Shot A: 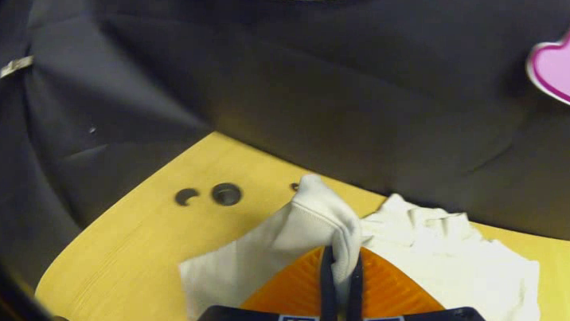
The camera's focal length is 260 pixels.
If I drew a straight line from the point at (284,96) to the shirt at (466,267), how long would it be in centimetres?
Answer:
42.4 cm
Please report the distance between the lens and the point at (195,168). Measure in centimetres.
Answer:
48.5 cm
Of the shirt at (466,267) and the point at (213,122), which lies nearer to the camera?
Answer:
The shirt at (466,267)
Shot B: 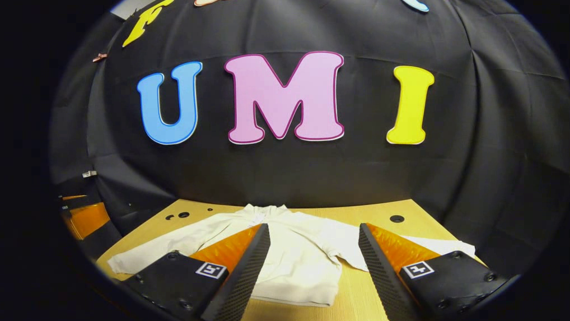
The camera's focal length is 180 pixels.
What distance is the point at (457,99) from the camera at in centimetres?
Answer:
40.0 cm
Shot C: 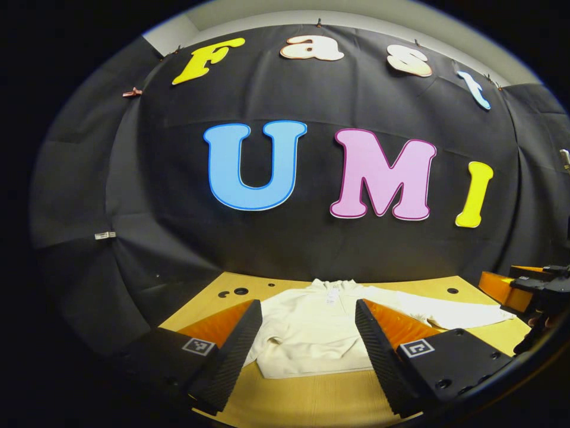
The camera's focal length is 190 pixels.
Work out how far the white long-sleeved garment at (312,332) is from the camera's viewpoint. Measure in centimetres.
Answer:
41.0 cm
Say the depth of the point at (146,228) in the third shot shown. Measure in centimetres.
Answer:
67.2 cm
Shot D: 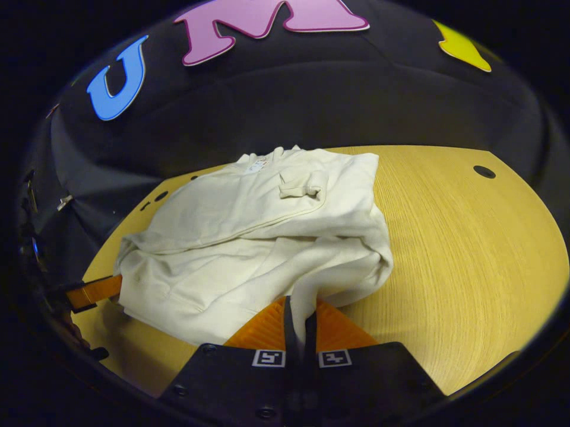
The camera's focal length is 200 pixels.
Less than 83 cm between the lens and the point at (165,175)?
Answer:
Yes
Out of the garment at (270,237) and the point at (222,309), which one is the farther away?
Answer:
The garment at (270,237)
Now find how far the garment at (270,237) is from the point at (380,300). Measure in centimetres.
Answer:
15.3 cm
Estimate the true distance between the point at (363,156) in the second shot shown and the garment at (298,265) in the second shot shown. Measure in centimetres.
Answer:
41.4 cm
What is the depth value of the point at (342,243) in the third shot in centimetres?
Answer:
61.8 cm
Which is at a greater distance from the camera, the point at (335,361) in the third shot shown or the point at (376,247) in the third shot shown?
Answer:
The point at (376,247) in the third shot shown
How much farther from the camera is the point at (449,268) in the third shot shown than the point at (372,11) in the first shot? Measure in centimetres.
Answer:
37.1 cm
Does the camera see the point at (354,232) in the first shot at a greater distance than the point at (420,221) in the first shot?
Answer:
No
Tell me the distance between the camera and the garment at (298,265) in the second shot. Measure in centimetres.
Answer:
35.3 cm
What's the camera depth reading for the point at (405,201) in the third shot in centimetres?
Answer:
51.7 cm
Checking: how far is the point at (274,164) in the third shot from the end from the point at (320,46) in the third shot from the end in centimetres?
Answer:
44.2 cm
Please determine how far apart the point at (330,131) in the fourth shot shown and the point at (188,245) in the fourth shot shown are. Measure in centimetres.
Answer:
39.5 cm
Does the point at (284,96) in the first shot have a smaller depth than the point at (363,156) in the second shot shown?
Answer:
Yes
